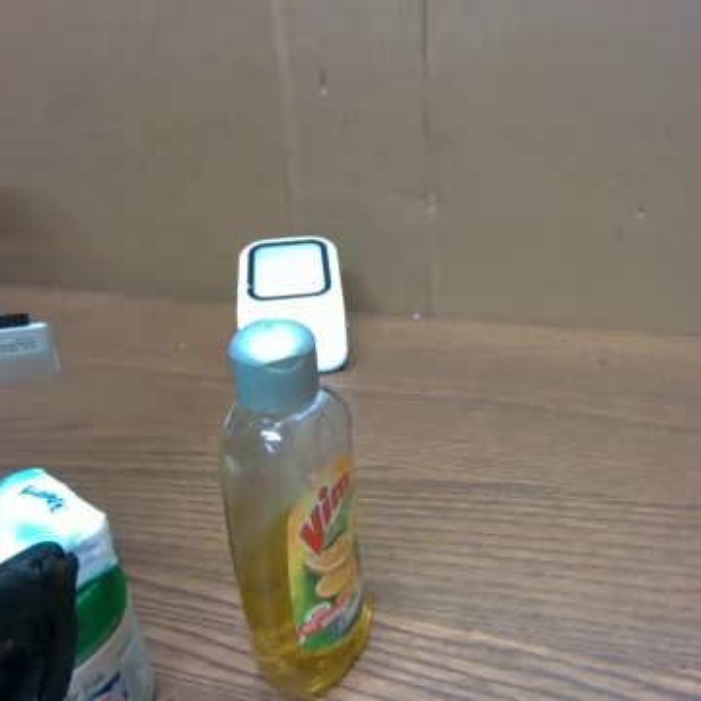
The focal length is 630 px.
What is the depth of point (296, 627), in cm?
26.0
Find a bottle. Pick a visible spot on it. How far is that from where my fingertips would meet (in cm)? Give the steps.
Where the fingertips would meet: at (413, 579), depth ≈ 9.5 cm
Bottle: at (289, 479), depth ≈ 23.5 cm
Forward = object depth - fingertip depth = 23.5 - 9.5 = 14.0 cm
Right of the fingertips ≈ -4.6 cm
Down from the fingertips ≈ 1.4 cm
Straight-line distance = sqrt(forward^2 + right^2 + down^2) = sqrt(14.0^2 + (-4.6)^2 + 1.4^2) = 14.8 cm
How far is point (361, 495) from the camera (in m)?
0.399
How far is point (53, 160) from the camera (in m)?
0.704
